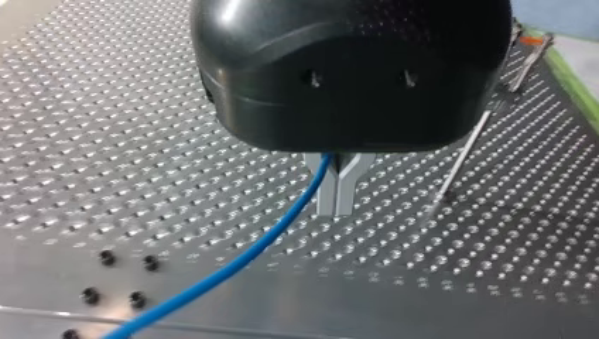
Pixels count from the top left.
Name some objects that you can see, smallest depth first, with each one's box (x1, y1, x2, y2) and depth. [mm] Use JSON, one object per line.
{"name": "small black screw", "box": [81, 287, 100, 305], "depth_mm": 281}
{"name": "small black screw", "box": [129, 291, 147, 309], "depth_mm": 288}
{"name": "small black screw", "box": [99, 250, 116, 266], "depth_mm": 307}
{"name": "small black screw", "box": [143, 256, 160, 271], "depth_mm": 307}
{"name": "metal tool", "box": [510, 34, 554, 93], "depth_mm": 316}
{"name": "metal tool", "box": [435, 99, 506, 201], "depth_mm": 380}
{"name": "small black screw", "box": [442, 191, 456, 203], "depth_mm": 424}

